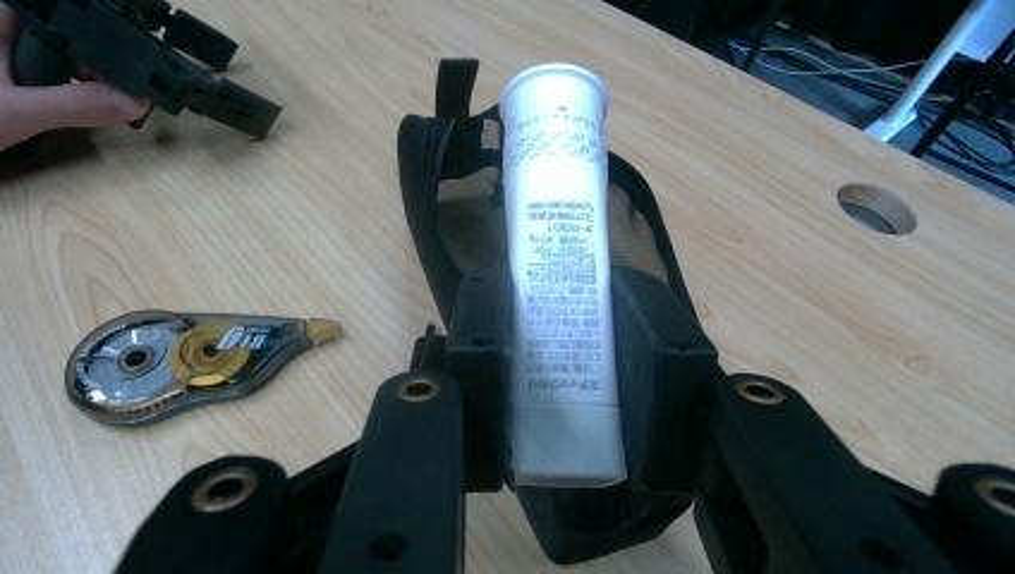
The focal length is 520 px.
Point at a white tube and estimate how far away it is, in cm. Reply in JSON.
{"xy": [556, 226], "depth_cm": 11.0}
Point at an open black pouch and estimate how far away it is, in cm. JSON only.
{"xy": [463, 180], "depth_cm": 28.9}
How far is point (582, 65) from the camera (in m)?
0.421
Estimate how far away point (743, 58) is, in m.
1.679
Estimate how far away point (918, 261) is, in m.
0.309
